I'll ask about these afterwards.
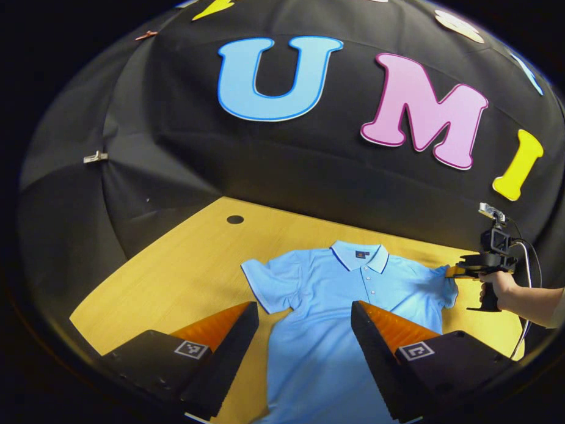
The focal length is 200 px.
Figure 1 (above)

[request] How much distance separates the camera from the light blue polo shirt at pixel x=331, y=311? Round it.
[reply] 30 centimeters.
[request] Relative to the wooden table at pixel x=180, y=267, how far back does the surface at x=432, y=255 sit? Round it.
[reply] 9 centimeters.
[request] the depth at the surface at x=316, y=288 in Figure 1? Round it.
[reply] 38 centimeters.
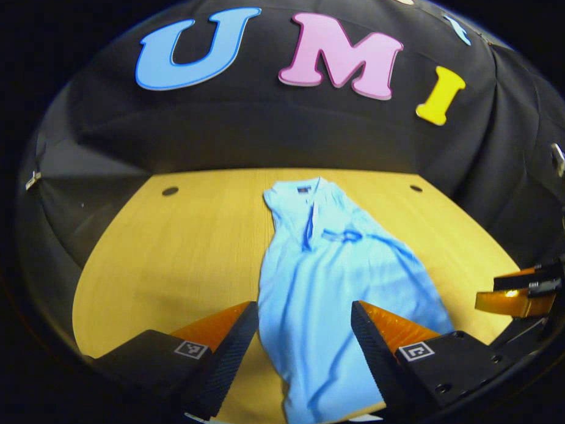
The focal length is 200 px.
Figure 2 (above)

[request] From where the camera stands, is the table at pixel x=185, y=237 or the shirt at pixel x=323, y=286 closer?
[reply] The shirt.
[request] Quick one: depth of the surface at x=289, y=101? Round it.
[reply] 45 centimeters.
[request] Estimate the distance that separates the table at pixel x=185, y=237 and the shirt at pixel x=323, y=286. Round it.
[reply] 27 centimeters.
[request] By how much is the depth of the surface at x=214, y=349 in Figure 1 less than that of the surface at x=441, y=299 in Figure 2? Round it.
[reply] 15 centimeters.
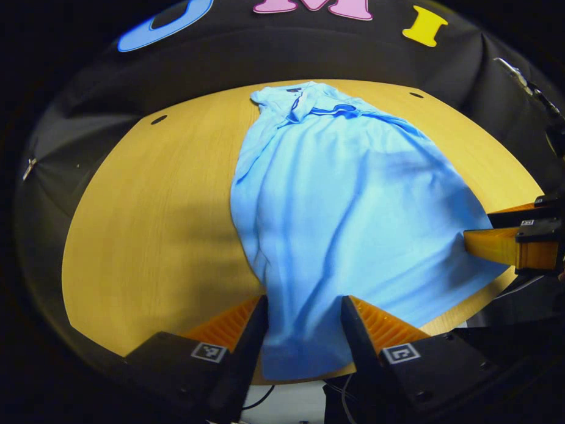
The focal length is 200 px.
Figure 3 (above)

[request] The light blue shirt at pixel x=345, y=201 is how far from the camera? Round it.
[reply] 18 centimeters.
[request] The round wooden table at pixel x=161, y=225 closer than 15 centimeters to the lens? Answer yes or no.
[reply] No.
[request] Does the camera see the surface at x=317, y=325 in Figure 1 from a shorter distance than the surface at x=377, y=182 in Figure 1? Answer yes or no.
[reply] Yes.
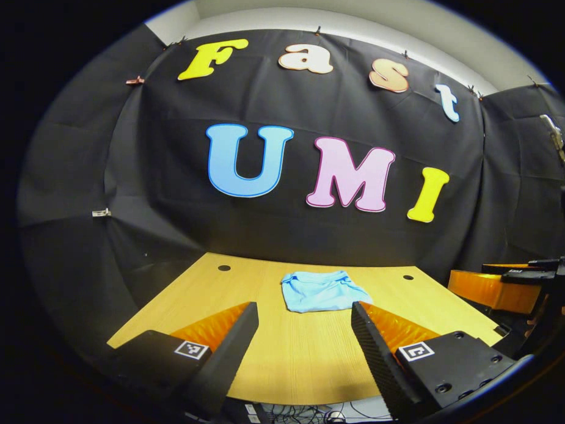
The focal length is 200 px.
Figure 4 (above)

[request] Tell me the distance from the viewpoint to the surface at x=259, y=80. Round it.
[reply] 63 centimeters.
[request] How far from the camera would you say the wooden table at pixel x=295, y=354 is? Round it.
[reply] 33 centimeters.
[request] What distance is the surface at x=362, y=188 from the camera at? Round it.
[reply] 74 centimeters.
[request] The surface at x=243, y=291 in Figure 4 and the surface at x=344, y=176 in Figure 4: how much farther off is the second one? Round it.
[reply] 13 centimeters.
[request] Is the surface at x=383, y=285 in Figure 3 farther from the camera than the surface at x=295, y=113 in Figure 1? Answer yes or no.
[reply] No.
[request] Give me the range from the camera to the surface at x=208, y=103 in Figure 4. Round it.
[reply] 65 centimeters.
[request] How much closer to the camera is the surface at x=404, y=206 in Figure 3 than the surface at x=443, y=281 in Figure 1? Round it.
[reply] 18 centimeters.
